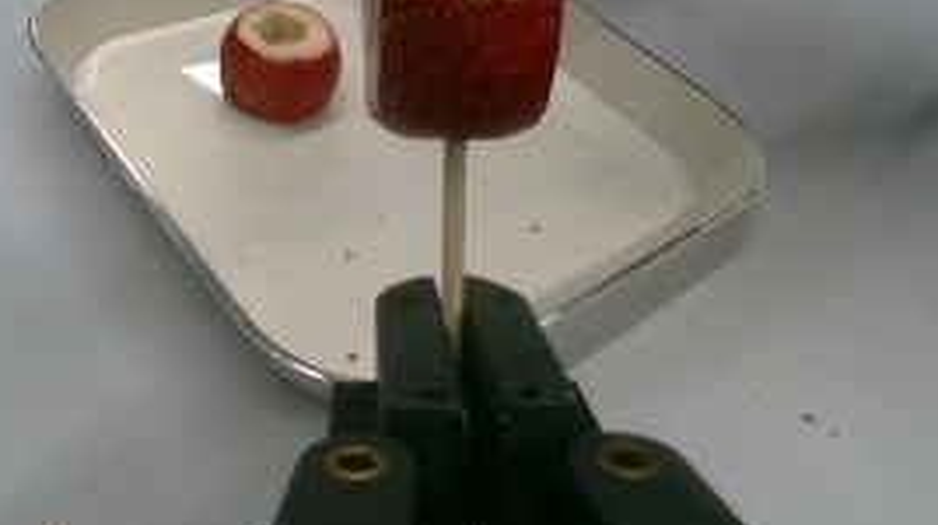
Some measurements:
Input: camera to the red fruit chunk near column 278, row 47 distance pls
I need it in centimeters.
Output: About 18.6 cm
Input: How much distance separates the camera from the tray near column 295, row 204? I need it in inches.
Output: About 7.1 in
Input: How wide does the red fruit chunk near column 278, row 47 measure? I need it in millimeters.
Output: About 30 mm
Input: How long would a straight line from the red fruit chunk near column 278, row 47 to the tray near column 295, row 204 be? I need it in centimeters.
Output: About 4.0 cm
